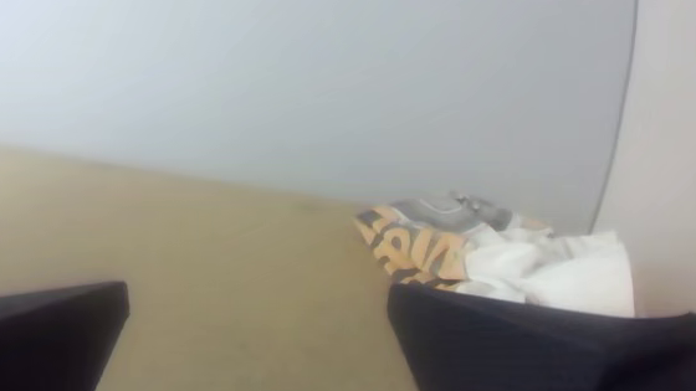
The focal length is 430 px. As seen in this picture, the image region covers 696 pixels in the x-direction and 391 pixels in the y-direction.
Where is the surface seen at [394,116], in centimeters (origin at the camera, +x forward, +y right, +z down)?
(72.7, 8.3, -13.5)

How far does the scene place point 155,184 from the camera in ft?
1.702

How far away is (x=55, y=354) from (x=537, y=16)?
2.626ft

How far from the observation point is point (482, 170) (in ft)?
2.496

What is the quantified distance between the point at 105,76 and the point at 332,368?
71.2 cm

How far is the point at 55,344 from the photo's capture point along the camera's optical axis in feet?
0.200

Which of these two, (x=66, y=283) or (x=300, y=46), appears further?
(x=300, y=46)

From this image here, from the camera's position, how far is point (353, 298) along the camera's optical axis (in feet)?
1.196

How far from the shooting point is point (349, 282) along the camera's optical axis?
0.386m

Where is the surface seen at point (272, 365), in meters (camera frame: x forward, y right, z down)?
(0.269, -0.047, 0.115)

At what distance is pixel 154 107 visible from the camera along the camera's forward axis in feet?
2.374

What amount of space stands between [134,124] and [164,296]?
543 mm

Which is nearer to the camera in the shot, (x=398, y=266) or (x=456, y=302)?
(x=456, y=302)

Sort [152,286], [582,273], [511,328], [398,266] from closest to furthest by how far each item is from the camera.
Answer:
1. [511,328]
2. [582,273]
3. [152,286]
4. [398,266]

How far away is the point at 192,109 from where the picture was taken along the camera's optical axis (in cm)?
72.5

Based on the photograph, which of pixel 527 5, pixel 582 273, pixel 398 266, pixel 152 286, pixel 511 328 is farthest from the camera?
pixel 527 5

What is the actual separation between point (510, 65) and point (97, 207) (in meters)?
0.679

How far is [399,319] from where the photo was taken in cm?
10.3

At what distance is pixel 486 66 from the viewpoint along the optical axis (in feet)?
2.284

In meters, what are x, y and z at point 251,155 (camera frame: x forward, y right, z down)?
(0.753, -0.172, -0.072)

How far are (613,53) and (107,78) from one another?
98.6cm

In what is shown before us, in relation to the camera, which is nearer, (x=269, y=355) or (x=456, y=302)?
(x=456, y=302)

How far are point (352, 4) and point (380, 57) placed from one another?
10.1 cm
